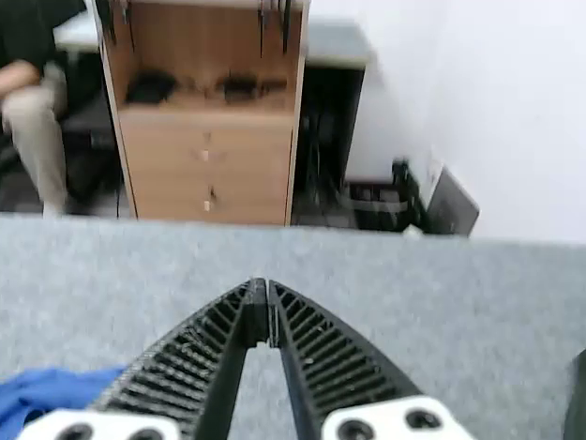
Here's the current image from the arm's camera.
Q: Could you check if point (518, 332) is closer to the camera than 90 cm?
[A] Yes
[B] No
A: [A] Yes
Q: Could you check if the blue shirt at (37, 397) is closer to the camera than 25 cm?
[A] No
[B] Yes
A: [A] No
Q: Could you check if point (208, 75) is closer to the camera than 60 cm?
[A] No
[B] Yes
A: [A] No
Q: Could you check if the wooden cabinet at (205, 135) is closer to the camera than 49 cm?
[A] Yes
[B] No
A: [B] No
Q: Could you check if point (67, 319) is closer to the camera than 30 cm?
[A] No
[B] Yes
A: [A] No
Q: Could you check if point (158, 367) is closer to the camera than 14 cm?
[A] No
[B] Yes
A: [B] Yes
